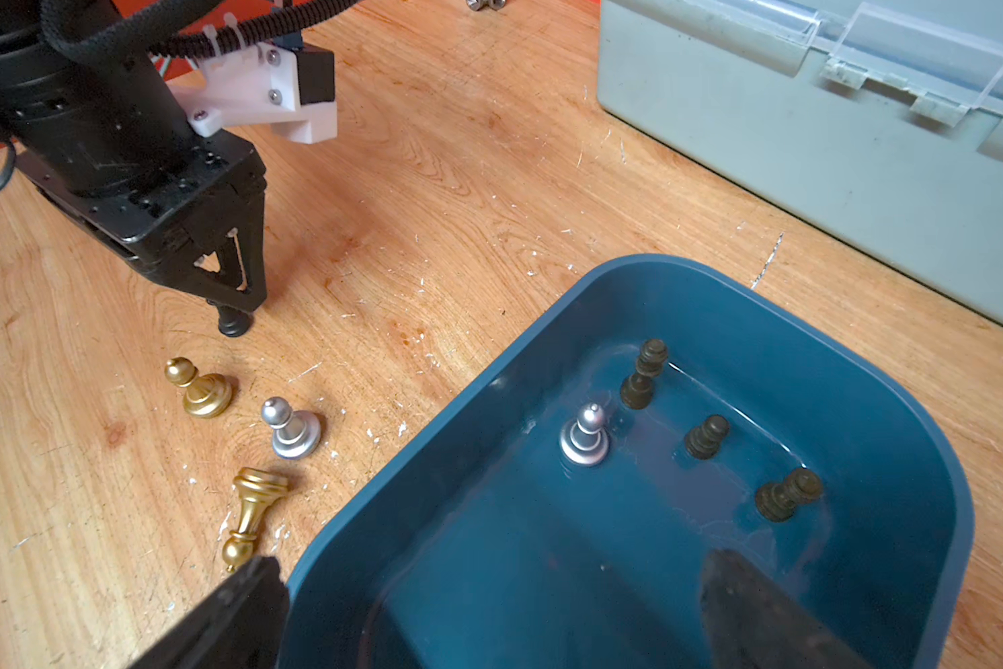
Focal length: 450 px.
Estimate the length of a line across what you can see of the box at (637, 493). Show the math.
Actual size ≈ 22.2 cm
Edges: (359, 493), (970, 493)
Apparent size = 970 − 359 = 611 px
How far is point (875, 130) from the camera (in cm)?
25.7
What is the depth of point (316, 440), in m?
0.247
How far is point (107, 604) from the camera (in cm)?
21.0
